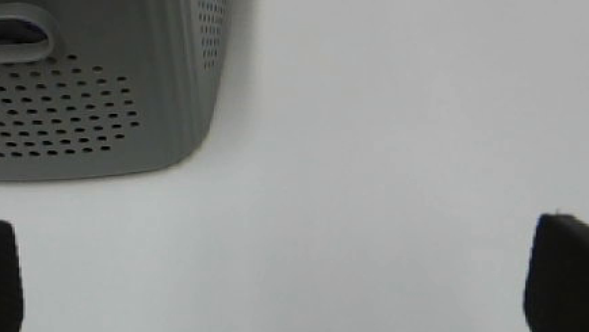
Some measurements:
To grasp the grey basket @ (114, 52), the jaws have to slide left.
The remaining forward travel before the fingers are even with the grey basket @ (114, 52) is 9 inches.
